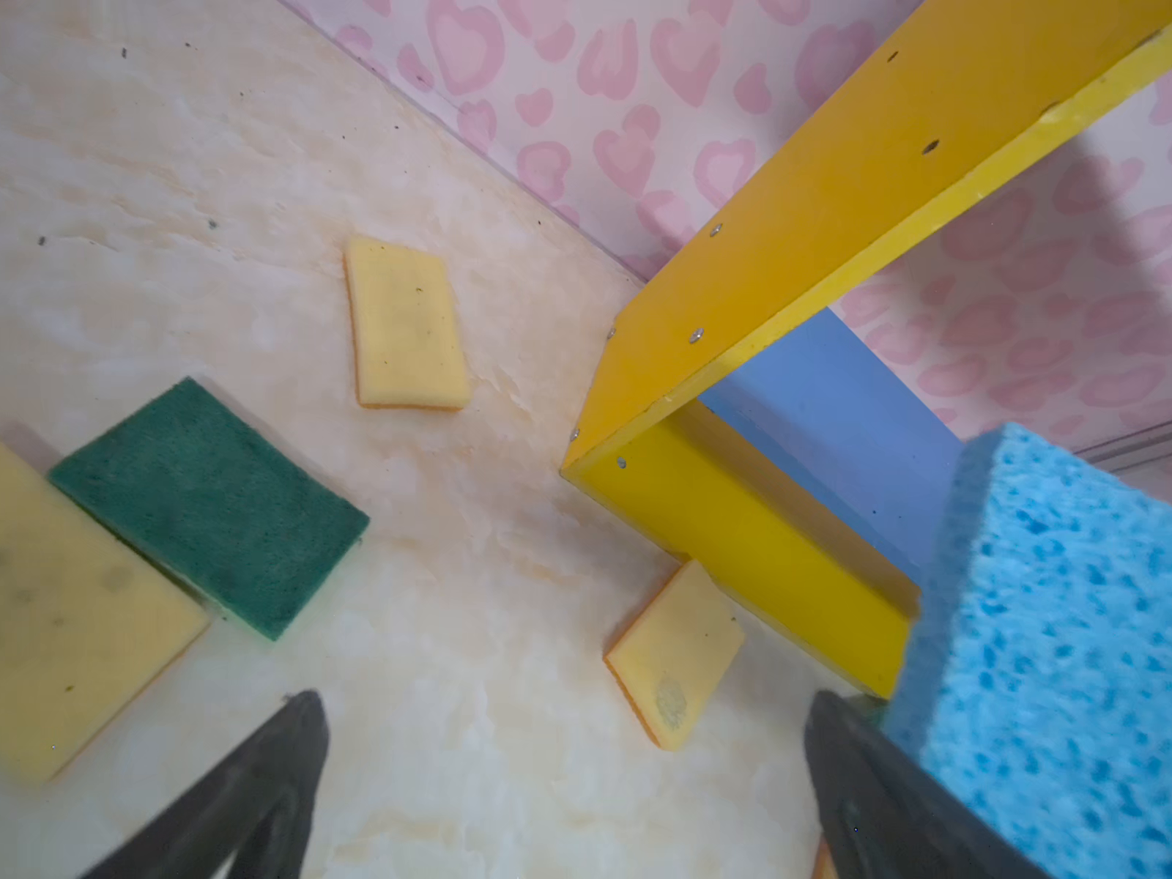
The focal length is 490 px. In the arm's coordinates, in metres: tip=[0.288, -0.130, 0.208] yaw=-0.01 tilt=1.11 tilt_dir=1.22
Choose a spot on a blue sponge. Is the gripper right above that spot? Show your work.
Blue sponge: at (1089, 697)
Where the gripper would land: (323, 746)
Offset right in the picture ≈ 0.111 m
Offset up in the picture ≈ 0.005 m
Picture right, in the arm's axes = (cos(yaw), sin(yaw)) = (cos(-0.01), sin(-0.01)) = (1.000, -0.010)
Picture up, in the arm's axes = (-sin(yaw), cos(yaw)) = (0.010, 1.000)
Move = offset right · picture right + offset up · picture up = 0.111 · (1.000, -0.010) + 0.005 · (0.010, 1.000) = (0.111, 0.004) m
Goal = tip + move = (0.288, -0.130) + (0.111, 0.004) = (0.399, -0.126) m
Length of the move = √(0.111² + 0.004²) = 0.111 m
Lined up (within 0.02 m)? 0.111 ≥ 0.02, so no
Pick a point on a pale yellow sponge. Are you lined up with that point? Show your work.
Pale yellow sponge: at (411, 364)
Where the gripper would land: (323, 746)
Offset right in the picture ≈ 0.003 m
Offset up in the picture ≈ 0.203 m
Picture right, in the arm's axes = (cos(yaw), sin(yaw)) = (cos(-0.01), sin(-0.01)) = (1.000, -0.010)
Picture up, in the arm's axes = (-sin(yaw), cos(yaw)) = (0.010, 1.000)
Move = offset right · picture right + offset up · picture up = 0.003 · (1.000, -0.010) + 0.203 · (0.010, 1.000) = (0.005, 0.203) m
Goal = tip + move = (0.288, -0.130) + (0.005, 0.203) = (0.293, 0.073) m
Length of the move = √(0.005² + 0.203²) = 0.203 m
Lined up (within 0.02 m)? 0.203 ≥ 0.02, so no
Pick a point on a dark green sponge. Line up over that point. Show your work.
Dark green sponge: at (181, 477)
Where the gripper would land: (323, 746)
Offset right in the picture ≈ -0.090 m
Offset up in the picture ≈ 0.101 m
Picture right, in the arm's axes = (cos(yaw), sin(yaw)) = (cos(-0.01), sin(-0.01)) = (1.000, -0.010)
Picture up, in the arm's axes = (-sin(yaw), cos(yaw)) = (0.010, 1.000)
Move = offset right · picture right + offset up · picture up = -0.090 · (1.000, -0.010) + 0.101 · (0.010, 1.000) = (-0.089, 0.102) m
Goal = tip + move = (0.288, -0.130) + (-0.089, 0.102) = (0.199, -0.028) m
Length of the move = √((-0.089)² + 0.102²) = 0.135 m
Lined up already (within 0.02 m)? 0.135 ≥ 0.02, so no
